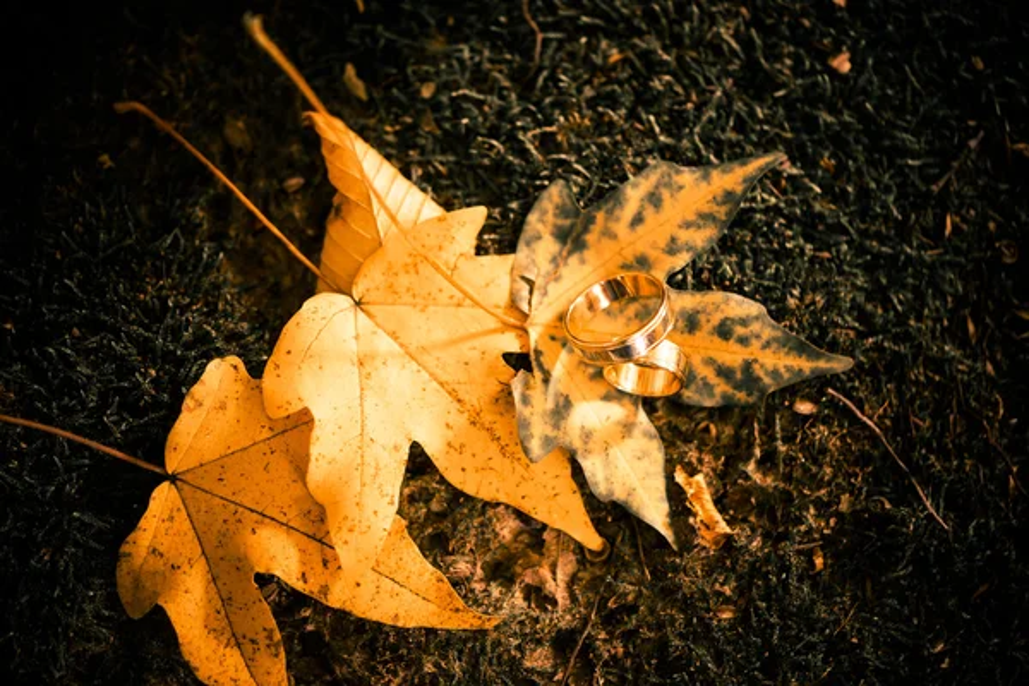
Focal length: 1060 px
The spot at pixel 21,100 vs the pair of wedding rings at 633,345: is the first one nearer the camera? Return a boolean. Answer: false
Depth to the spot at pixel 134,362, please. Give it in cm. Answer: Maybe 24.7 cm.
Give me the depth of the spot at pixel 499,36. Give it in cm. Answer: 28.1 cm from the camera.
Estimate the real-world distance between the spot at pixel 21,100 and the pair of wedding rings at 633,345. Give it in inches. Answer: About 6.5 in apart.
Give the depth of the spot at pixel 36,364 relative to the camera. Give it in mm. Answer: Close to 247 mm.
